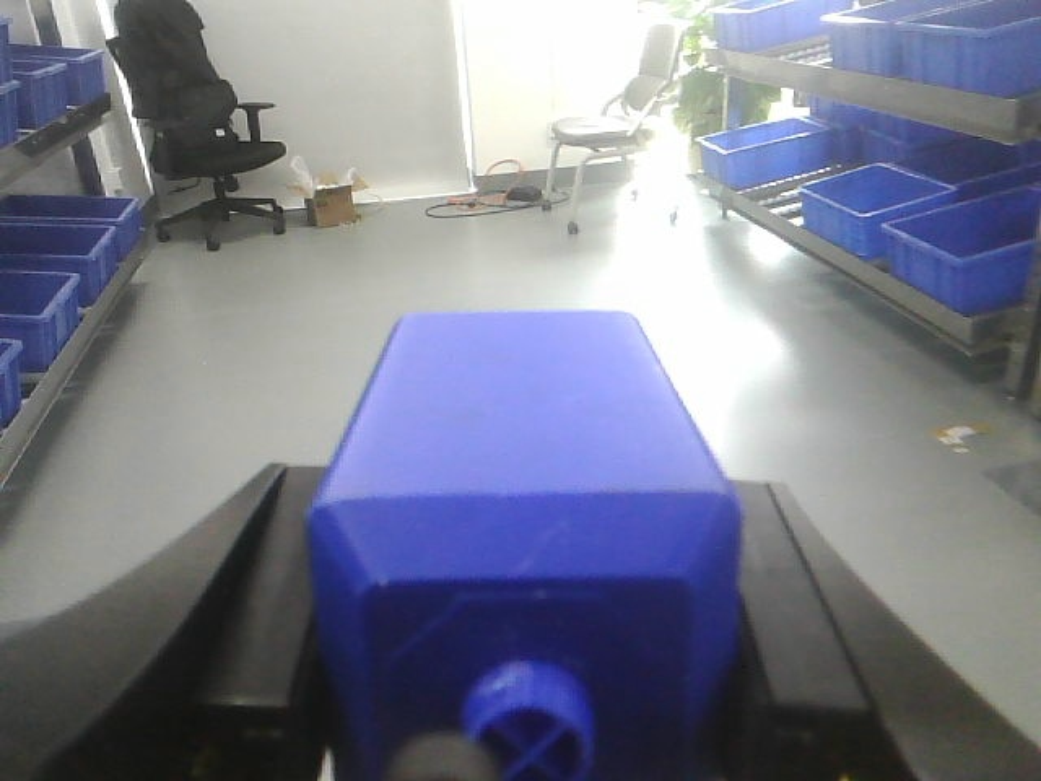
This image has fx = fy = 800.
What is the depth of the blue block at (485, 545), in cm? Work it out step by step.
True size ≈ 4.1 cm
Edges: (311, 545), (739, 545)
Size in pixels = 739 - 311 = 428 px
Depth = focal length × true size / size in pixels = 800 × 4.1 / 428 = 7.7 cm
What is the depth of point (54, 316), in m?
2.131
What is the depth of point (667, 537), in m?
0.073
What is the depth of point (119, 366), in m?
2.642
